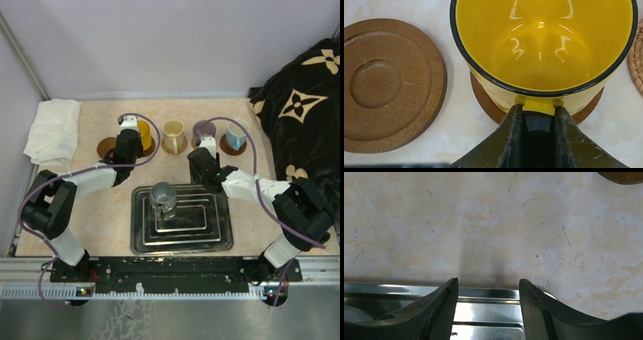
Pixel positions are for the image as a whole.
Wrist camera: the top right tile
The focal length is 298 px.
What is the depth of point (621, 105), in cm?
24.5
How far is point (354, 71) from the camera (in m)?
0.234
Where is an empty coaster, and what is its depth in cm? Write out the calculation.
Pixel: (373, 84)
Edge pixels: (373, 20), (373, 152)
Size in pixels = 152 − 20 = 132 px
Actual size ≈ 10.7 cm
Depth = focal length × actual size ÷ size in pixels = 298 × 10.7 ÷ 132 = 24.2 cm
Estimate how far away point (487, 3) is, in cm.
16.3
